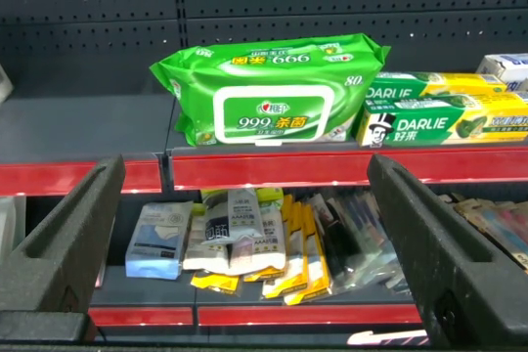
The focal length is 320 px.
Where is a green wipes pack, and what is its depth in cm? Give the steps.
Location: (267, 93)
Endpoints: (178, 100), (369, 85)
Span in the image = sqrt((369 - 178)**2 + (100 - 85)**2) = 192 px
True span ~ 20.0 cm
Depth = focal length * true span / span in the image = 320 * 20.0 / 192 = 33.3 cm
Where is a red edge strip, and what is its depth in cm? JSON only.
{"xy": [370, 314], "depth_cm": 76.1}
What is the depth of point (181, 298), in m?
0.709
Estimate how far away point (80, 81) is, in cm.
51.6
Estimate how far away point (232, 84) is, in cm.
31.1
